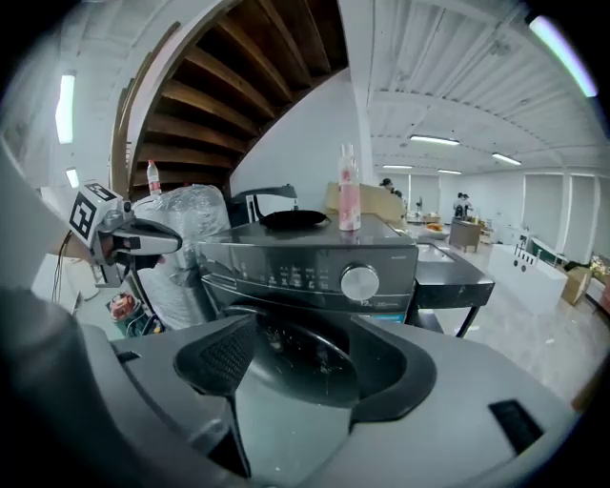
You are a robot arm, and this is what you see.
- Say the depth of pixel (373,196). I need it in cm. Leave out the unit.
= 96.8
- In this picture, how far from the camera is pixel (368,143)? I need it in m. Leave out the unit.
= 1.657
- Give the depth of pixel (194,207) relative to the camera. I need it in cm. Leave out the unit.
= 64.9
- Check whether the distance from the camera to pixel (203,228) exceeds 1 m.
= no
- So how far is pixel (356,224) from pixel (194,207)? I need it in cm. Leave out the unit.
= 78.0
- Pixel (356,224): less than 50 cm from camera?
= yes
